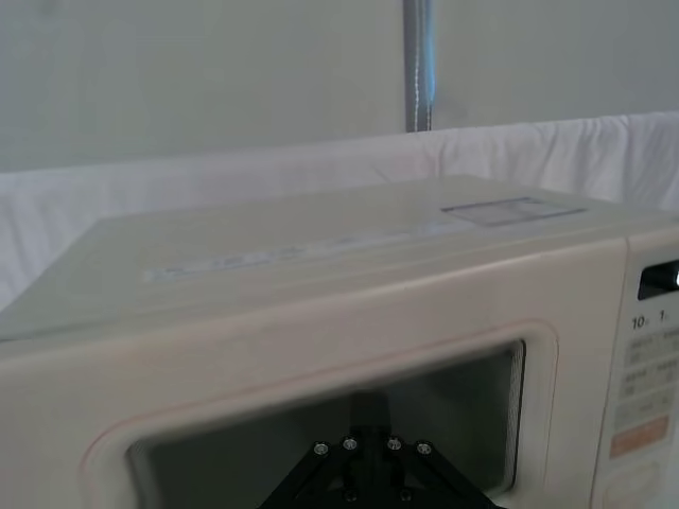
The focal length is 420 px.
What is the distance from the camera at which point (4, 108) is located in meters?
0.651

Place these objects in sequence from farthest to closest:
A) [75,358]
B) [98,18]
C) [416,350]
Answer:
1. [98,18]
2. [416,350]
3. [75,358]

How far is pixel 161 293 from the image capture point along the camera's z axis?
8.55 inches

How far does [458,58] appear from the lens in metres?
0.820

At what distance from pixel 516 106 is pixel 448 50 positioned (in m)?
0.194

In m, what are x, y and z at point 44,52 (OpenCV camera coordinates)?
(-0.465, -0.317, 0.649)

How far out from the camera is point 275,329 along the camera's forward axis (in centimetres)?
19.0

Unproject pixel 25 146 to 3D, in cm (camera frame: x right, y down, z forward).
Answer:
(-51.0, -17.5, 67.1)

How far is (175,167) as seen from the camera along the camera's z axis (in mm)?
505

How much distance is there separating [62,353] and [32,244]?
39.2 cm

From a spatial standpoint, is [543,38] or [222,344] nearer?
[222,344]

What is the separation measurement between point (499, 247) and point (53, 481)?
0.248 meters

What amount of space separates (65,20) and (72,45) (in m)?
0.034

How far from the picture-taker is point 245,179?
1.716 ft

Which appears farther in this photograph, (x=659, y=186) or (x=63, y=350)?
(x=659, y=186)

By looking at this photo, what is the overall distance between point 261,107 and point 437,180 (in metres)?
0.382

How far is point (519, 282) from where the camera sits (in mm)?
230

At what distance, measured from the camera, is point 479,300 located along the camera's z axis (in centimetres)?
22.4

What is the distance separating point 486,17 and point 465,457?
82.5 cm

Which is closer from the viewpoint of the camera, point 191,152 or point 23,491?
point 23,491

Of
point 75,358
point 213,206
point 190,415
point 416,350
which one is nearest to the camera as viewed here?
point 75,358

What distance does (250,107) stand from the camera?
2.461ft

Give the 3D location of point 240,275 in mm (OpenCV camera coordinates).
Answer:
(-57, 11, 234)
